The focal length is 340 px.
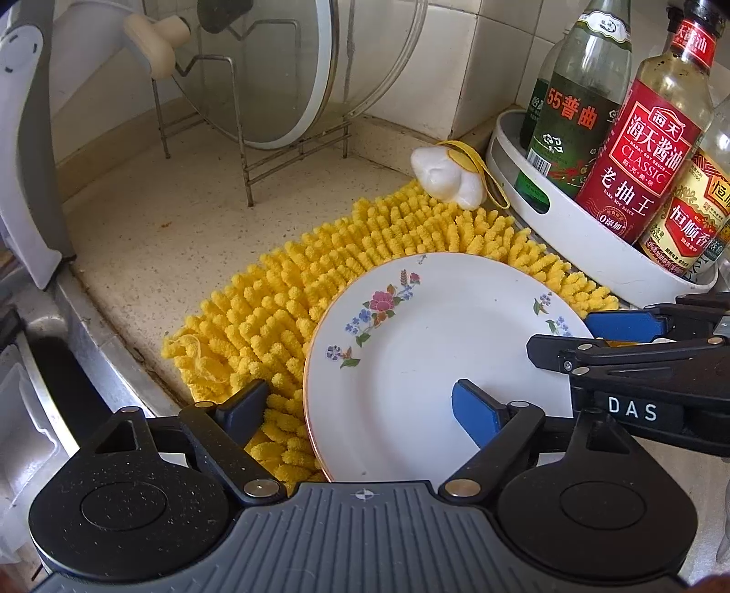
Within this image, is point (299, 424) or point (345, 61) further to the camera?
point (345, 61)

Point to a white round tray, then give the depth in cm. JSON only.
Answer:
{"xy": [570, 233], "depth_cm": 21.2}

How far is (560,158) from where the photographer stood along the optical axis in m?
0.21

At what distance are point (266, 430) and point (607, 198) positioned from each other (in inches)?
9.70

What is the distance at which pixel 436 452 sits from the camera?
135mm

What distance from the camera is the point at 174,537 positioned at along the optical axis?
42mm

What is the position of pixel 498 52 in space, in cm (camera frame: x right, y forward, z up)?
(13.0, 23.9, 24.5)

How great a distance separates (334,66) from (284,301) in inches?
5.38

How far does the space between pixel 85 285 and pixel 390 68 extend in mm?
279

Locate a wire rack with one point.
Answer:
(241, 137)

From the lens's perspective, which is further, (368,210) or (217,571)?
(368,210)

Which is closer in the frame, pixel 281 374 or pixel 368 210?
pixel 281 374

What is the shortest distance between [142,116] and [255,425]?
37.8 centimetres

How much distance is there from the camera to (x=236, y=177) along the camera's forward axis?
27.3cm

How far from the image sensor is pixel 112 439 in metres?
0.07

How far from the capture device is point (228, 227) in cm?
23.1

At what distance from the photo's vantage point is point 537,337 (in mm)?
160

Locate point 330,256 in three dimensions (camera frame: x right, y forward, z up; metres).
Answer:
(-0.019, 0.196, 0.030)

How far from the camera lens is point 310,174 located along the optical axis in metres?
0.28

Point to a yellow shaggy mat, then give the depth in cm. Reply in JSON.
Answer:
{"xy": [283, 319], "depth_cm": 16.8}
